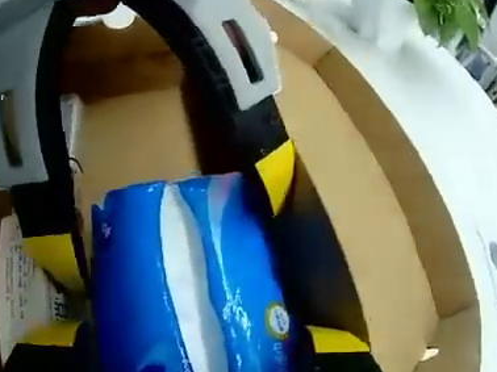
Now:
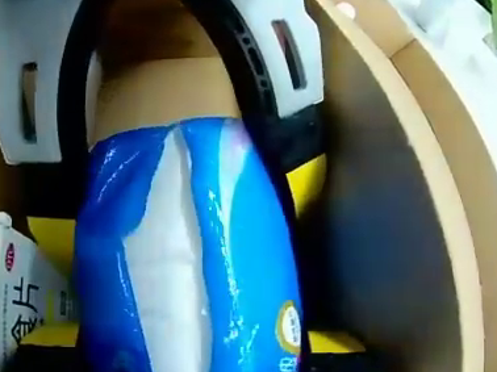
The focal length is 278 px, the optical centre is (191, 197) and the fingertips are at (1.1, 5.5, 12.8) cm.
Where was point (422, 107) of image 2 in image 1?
[345, 107]
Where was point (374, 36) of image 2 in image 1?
[297, 52]
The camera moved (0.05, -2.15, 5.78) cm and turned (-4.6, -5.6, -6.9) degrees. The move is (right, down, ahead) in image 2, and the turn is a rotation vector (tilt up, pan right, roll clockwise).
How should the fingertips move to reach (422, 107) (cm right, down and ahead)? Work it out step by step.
Match in image 1: (345, 107)
Lens distortion: too large to triangulate
Estimated depth ≈ 16.1 cm
Right of the camera ≈ 19.0 cm
Down from the camera ≈ -7.5 cm
Offset = (right, down, depth) - fingertips = (19.0, -7.5, 16.1) - (1.1, 5.5, 12.8) = (17.9, -13.0, 3.3) cm
Between the fingers? no
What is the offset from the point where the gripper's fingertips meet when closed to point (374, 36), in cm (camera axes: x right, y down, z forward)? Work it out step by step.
Match in image 1: (297, 52)
Lens distortion: too large to triangulate
Estimated depth ≈ 16.7 cm
Right of the camera ≈ 15.3 cm
Down from the camera ≈ -13.6 cm
Offset = (right, down, depth) - fingertips = (15.3, -13.6, 16.7) - (1.1, 5.5, 12.8) = (14.2, -19.1, 3.9) cm
Between the fingers? no
